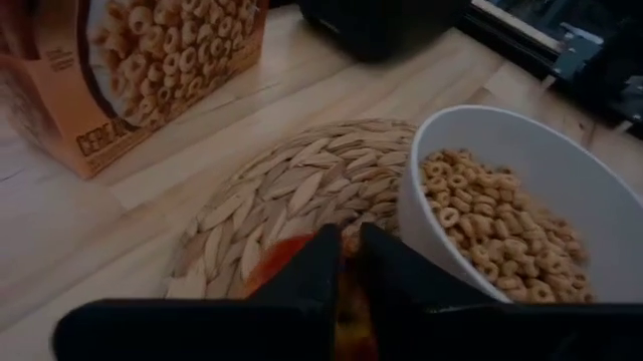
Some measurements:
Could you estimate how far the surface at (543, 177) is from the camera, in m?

Estimated at 0.229 meters.

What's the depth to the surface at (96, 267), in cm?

17.4 centimeters, roughly.

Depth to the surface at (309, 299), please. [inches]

Looks like 2.3 inches.

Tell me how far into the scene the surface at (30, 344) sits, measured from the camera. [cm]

I'd say 14.8 centimeters.

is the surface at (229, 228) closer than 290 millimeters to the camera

Yep

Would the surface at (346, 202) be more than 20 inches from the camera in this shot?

Nope

